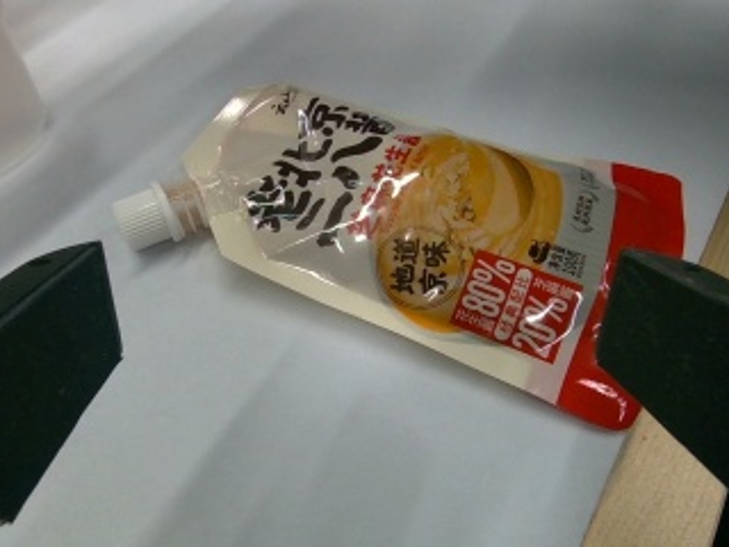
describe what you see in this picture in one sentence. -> a food pouch with a white screw cap, chinese writing and a red end lies on a pale surface, with two dark gripper fingers at the sides.
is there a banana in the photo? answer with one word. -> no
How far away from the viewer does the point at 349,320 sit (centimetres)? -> 15.2 cm from the camera.
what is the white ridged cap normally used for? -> sealing the spout
